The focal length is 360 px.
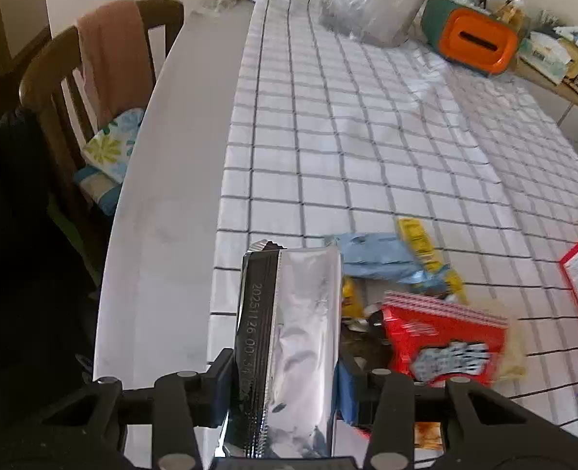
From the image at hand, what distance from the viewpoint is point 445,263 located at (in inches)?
12.92

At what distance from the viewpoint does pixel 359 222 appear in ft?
1.12

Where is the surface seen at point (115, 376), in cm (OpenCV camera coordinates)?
(-12.1, 9.6, 21.8)

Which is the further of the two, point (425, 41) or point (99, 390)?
point (425, 41)

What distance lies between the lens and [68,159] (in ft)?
1.94

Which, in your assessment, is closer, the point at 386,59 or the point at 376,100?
the point at 376,100

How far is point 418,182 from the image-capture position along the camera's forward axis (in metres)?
0.39

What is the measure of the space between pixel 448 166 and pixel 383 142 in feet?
0.29

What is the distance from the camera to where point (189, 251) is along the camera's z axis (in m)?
0.29

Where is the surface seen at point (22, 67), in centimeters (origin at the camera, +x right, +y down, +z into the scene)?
(-192.2, -128.8, 190.1)

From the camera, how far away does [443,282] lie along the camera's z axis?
11.84 inches

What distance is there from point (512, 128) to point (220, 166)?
1.774 ft

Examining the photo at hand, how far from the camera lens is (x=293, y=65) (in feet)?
1.70

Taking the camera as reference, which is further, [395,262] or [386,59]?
[386,59]

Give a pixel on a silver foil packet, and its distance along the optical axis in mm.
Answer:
(302, 334), 131 mm

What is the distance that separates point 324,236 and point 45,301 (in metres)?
0.44

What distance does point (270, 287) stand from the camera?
142 millimetres

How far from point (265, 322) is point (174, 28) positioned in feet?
2.54
